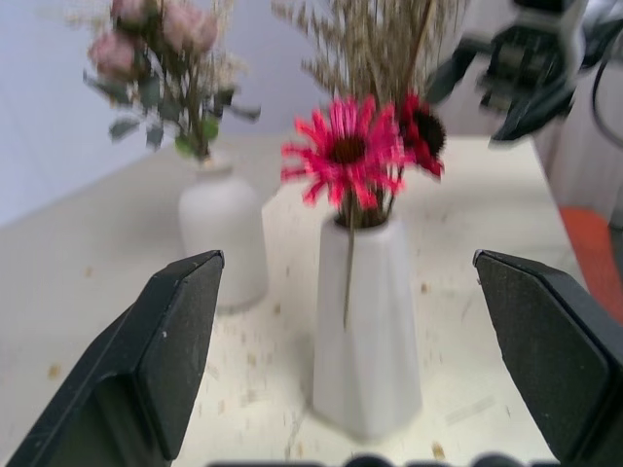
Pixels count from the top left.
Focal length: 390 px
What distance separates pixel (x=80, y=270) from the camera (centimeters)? The depth is 48.1 cm.
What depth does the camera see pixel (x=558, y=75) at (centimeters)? Depth: 25.8 cm.
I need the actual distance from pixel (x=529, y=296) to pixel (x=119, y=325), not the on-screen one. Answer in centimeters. It comes to 8.0 cm.
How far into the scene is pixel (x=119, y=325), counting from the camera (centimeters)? 6.7 cm.
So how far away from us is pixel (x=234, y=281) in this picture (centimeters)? Estimated at 36.4 cm.
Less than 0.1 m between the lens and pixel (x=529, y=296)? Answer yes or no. Yes
